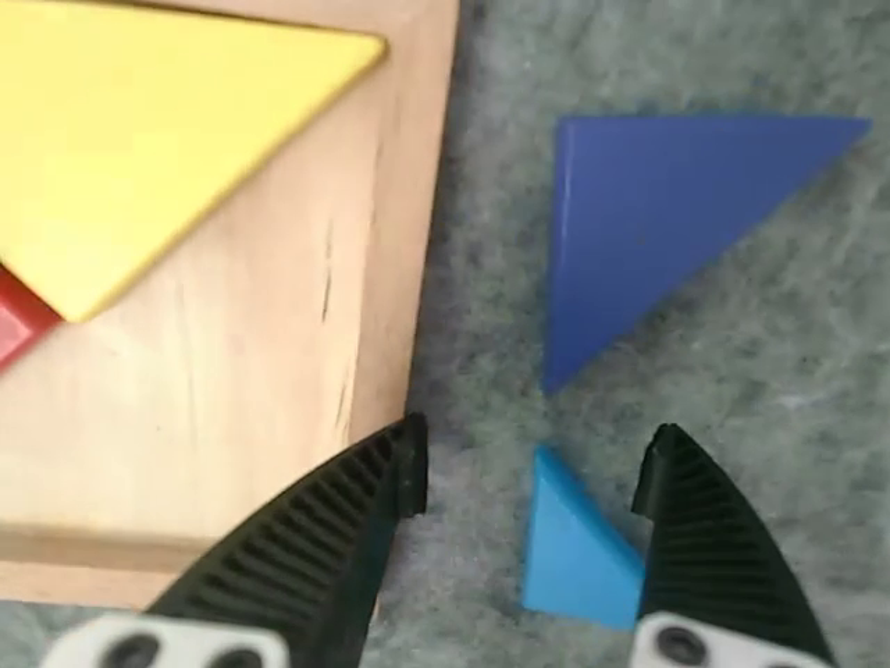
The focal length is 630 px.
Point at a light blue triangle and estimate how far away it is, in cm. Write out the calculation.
Pixel: (573, 550)
Edges: (527, 532), (630, 542)
Apparent size = √((630 − 527)² + (542 − 532)²) = 103 px
Physical size ≈ 2.3 cm
Depth = focal length × physical size / apparent size = 630 × 2.3 / 103 = 14.1 cm
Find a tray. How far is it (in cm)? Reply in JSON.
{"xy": [397, 209], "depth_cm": 11.5}
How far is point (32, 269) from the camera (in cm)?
11.7
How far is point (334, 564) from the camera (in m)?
0.09
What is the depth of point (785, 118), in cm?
10.7
